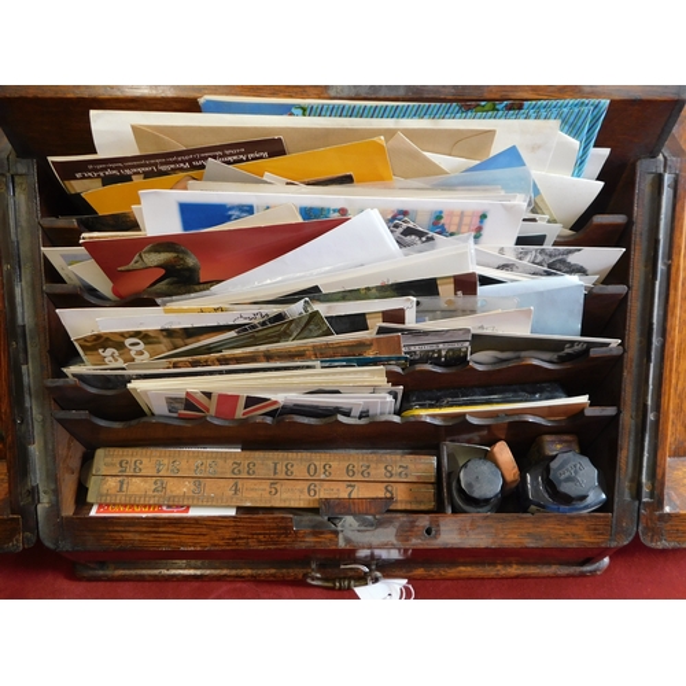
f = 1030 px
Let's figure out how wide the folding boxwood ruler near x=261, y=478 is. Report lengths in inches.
approx. 1.5 in
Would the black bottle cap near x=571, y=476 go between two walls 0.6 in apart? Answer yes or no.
no
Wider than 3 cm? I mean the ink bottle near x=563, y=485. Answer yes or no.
yes
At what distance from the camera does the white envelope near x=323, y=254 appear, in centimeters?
approx. 64.8 cm
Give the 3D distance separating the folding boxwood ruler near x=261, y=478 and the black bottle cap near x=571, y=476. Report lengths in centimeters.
approx. 20.9 cm
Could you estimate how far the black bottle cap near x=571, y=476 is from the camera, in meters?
approx. 0.683 m
